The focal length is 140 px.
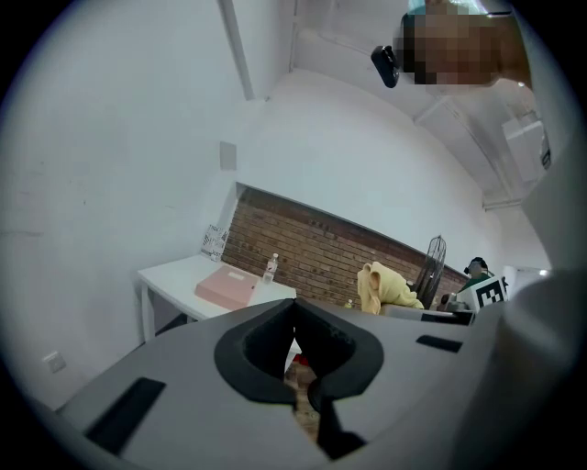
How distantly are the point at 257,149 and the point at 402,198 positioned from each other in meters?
1.448

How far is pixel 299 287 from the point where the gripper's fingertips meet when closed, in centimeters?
123.5

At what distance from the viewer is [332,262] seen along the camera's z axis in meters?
1.269

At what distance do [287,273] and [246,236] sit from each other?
510 mm

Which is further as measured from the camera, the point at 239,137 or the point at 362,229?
the point at 362,229

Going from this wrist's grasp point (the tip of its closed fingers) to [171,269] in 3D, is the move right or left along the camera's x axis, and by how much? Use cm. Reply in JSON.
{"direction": "left", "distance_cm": 66.6}

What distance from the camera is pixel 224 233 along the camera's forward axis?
976mm

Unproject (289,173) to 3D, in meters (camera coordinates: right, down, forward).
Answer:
(-0.025, -0.498, 1.101)

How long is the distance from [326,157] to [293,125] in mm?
448

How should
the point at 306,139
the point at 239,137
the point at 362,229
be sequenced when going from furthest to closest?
1. the point at 362,229
2. the point at 306,139
3. the point at 239,137

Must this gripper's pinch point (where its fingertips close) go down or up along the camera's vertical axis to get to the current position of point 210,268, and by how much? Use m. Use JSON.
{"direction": "down", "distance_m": 0.186}

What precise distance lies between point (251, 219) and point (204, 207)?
1.392 ft

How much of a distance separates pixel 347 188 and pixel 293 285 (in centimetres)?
100.5

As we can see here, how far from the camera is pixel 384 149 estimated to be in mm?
1131

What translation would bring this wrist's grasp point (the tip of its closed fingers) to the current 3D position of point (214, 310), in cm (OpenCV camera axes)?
(-32.7, 26.6, 37.0)

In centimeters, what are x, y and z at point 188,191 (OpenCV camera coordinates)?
(-68.7, -27.4, 77.3)

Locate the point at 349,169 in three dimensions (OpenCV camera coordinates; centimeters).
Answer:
(51.1, -56.4, 111.9)

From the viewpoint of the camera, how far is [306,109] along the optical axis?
1104mm

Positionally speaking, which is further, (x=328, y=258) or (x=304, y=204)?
(x=328, y=258)

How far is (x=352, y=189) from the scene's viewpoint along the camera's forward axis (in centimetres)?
112.3

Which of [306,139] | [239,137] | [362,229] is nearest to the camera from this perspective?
[239,137]

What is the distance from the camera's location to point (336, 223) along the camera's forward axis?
1277 mm

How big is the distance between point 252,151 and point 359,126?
1084 mm

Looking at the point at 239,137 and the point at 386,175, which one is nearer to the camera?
the point at 239,137

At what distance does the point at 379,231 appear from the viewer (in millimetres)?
1141

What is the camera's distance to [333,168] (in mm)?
1114

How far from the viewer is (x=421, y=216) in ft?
3.806
